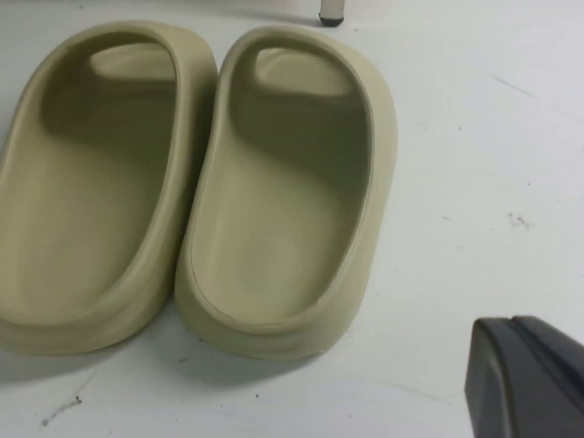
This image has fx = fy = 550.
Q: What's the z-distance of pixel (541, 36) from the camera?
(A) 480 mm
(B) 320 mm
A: (A) 480 mm
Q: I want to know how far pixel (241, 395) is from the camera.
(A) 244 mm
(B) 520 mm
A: (A) 244 mm
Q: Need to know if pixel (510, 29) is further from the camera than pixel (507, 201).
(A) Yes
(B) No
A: (A) Yes
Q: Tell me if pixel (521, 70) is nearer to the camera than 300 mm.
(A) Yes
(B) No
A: (B) No
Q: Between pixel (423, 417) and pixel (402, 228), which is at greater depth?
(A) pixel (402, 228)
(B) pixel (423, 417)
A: (A) pixel (402, 228)
